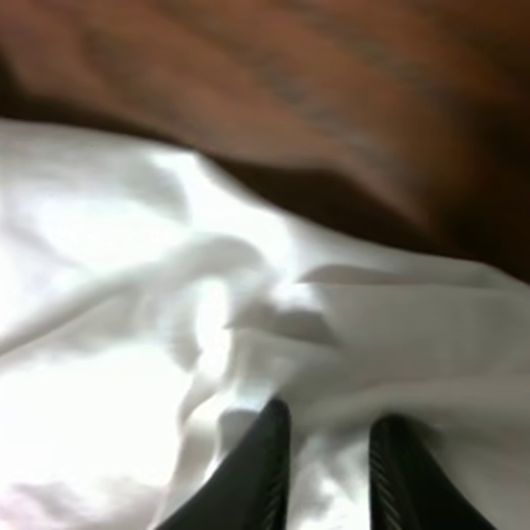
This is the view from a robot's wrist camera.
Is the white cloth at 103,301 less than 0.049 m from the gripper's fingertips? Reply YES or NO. NO
